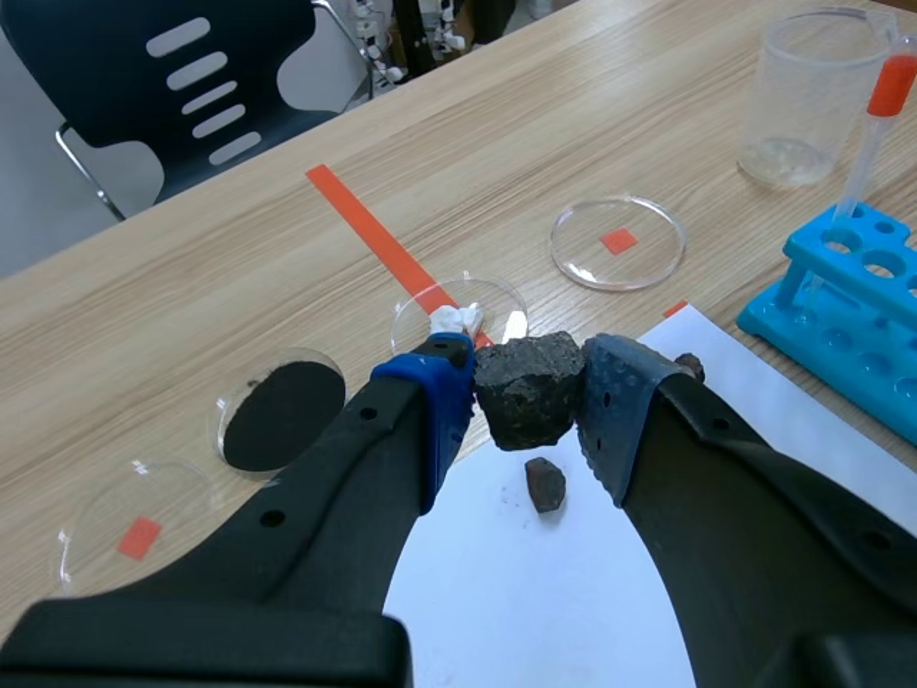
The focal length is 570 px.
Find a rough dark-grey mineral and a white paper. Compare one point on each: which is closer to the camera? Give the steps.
Rough dark-grey mineral: at (530, 376), depth: about 12.8 cm
White paper: at (510, 595), depth: about 27.2 cm
Comparison: 12.8 < 27.2
Closer: rough dark-grey mineral
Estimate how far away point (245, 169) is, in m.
0.525
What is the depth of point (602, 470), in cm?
13.1
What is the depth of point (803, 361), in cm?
31.5
